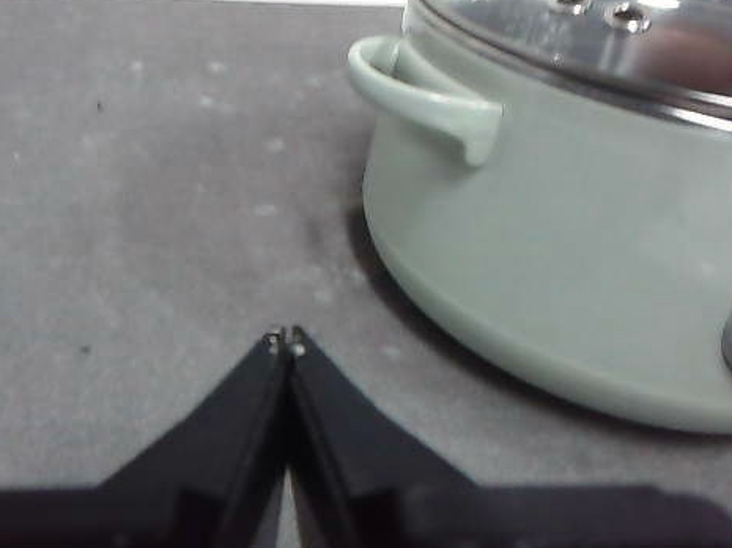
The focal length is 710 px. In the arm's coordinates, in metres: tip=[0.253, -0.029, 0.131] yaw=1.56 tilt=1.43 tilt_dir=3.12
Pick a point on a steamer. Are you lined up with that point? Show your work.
Steamer: pixel (558, 219)
Where the gripper would land if lowered vertically: below the picture
Offset right in the picture ≈ 0.097 m
Offset up in the picture ≈ 0.112 m
Picture right, in the arm's axes = (cos(yaw), sin(yaw)) = (cos(1.56), sin(1.56)) = (0.011, 1.000)
Picture up, in the arm's axes = (-sin(yaw), cos(yaw)) = (-1.000, 0.011)
Move = offset right × picture right + offset up × picture up = 0.097 × (0.011, 1.000) + 0.112 × (-1.000, 0.011) = (-0.111, 0.098) m
Goal = tip + move = (0.253, -0.029) + (-0.111, 0.098) = (0.142, 0.069) m
Distance to move = √((-0.111)² + 0.098²) = 0.148 m
Lined up (within 0.02 m)? 0.148 ≥ 0.02, so no
